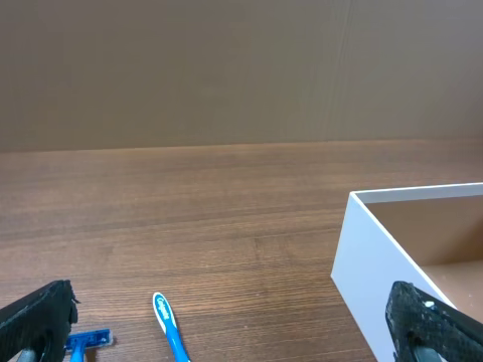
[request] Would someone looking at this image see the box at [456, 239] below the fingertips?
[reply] No
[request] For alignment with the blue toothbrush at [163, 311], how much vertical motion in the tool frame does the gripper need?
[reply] 15.3 centimeters down
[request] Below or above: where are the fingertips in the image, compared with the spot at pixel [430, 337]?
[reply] Above
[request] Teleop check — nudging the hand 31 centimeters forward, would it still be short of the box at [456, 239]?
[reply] No
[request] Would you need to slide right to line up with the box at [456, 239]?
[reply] Yes
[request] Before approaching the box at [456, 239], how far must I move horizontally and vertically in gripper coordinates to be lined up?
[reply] 23.1 centimeters to the right, then 12.8 centimeters down
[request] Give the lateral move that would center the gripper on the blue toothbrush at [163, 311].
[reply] 5.9 centimeters to the left
